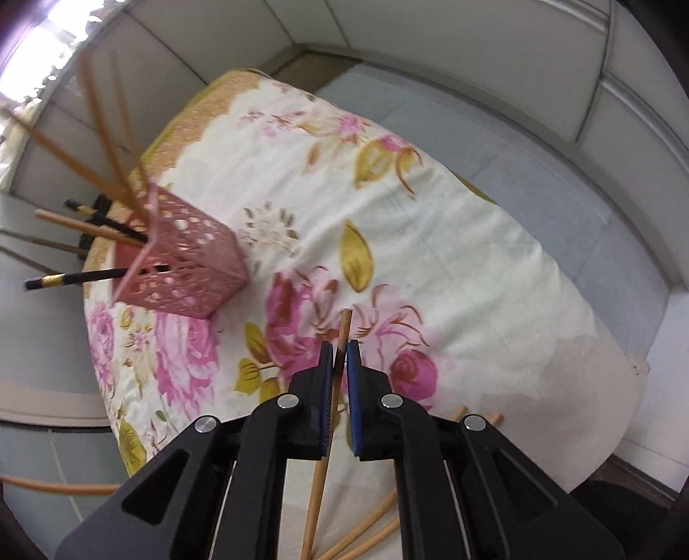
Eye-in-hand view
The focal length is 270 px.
What's the camera's distance to the basket at (x=185, y=267)? [centimeters]
=> roughly 17.1 cm
what depth is the point at (x=188, y=122) at
[centimeters]
=> roughly 37.9 cm
camera to the point at (x=207, y=354) distance pls
[centimeters]
=> roughly 22.8 cm
Between the point at (x=199, y=138) and the point at (x=406, y=151), which is at greater depth?
=> the point at (x=199, y=138)
Tell me if the point at (x=171, y=341) is farther away than the point at (x=445, y=366).
=> yep
Measure the basket at (x=185, y=267) to the point at (x=406, y=151), straight line. [centimeters]
=> roughly 19.5 cm
In this picture, how far from the camera is the point at (x=481, y=411)? [centimeters]
=> roughly 13.4 cm
